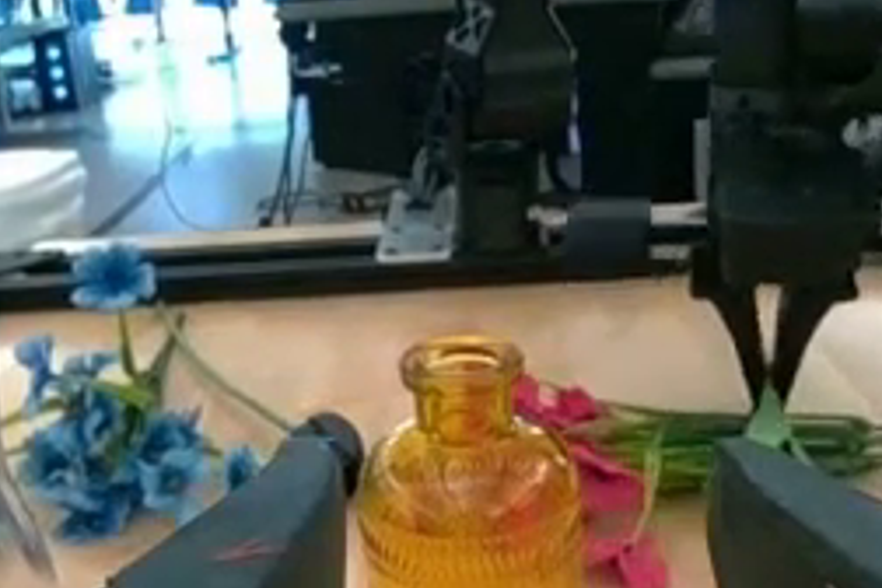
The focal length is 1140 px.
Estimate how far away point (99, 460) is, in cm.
49.5
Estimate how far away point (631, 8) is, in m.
1.14
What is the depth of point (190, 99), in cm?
513.8
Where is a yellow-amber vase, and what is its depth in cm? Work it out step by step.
Location: (470, 498)
Edge pixels: (370, 581), (582, 556)
Size in pixels = √((582 − 370)² + (581 − 556)²) = 213 px
Actual size ≈ 6.1 cm
Distance = focal length × actual size ÷ size in pixels = 1140 × 6.1 ÷ 213 = 32.6 cm
